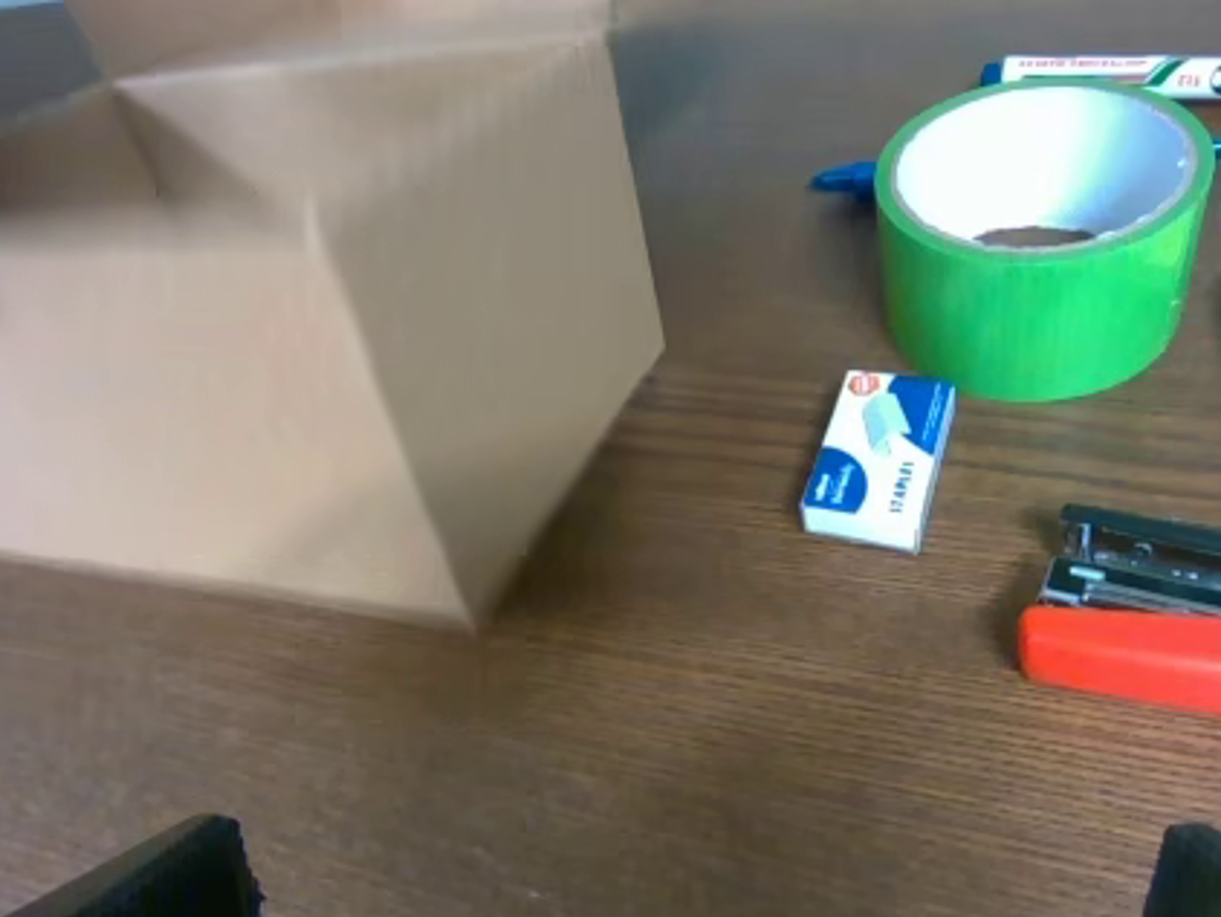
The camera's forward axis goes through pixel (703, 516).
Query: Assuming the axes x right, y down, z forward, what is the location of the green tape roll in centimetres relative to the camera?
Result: [9.0, -5.2, 25.2]
